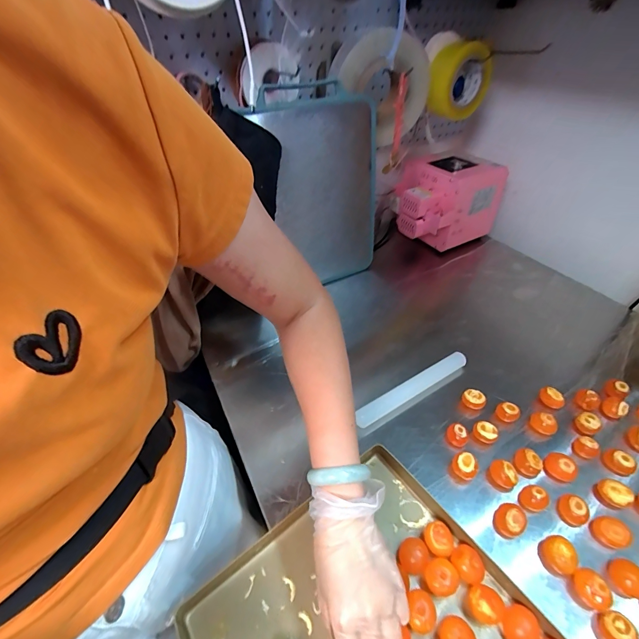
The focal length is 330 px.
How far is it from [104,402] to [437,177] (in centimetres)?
76.1

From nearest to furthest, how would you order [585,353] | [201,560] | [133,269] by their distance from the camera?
[133,269] < [201,560] < [585,353]

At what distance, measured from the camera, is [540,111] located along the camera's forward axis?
765 millimetres

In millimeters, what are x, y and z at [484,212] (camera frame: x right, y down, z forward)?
(407, -263, 795)

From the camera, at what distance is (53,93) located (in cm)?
13.9

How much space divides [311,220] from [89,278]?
57.6cm

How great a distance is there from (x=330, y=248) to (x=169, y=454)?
21.08 inches

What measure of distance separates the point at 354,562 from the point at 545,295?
63.9 centimetres

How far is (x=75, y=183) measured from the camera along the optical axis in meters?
0.151

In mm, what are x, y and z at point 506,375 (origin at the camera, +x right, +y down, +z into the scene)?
(318, 94, 555)

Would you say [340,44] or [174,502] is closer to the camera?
[174,502]

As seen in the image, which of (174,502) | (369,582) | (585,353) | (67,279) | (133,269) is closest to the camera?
(67,279)

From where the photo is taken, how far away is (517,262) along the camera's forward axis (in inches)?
30.32

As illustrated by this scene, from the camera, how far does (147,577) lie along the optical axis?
29.4 centimetres

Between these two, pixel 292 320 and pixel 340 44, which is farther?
pixel 340 44

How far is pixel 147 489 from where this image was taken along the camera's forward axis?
296mm

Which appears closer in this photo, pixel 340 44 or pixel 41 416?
pixel 41 416

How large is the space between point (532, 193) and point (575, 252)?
0.769 ft

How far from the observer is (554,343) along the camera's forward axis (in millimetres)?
596

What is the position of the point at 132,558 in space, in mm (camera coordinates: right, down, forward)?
(-151, 193, 273)

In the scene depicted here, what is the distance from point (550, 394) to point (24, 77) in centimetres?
62.6

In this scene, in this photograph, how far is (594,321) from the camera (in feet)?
2.046

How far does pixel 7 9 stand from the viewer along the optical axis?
0.126 metres
